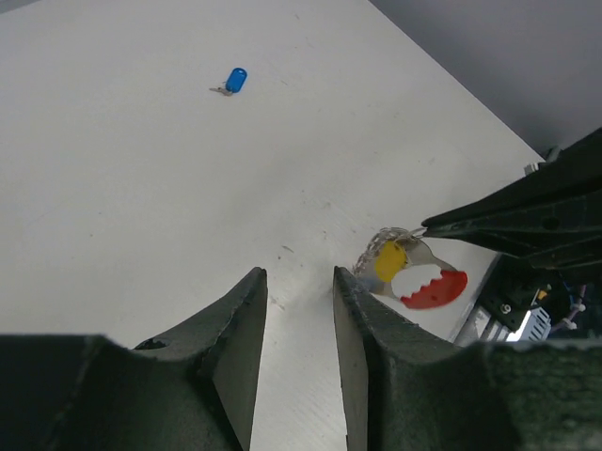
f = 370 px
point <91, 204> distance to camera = 0.411 m
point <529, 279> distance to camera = 0.530 m
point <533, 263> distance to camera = 0.268 m
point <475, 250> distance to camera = 0.549 m
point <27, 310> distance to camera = 0.357 m
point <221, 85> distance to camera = 0.523 m
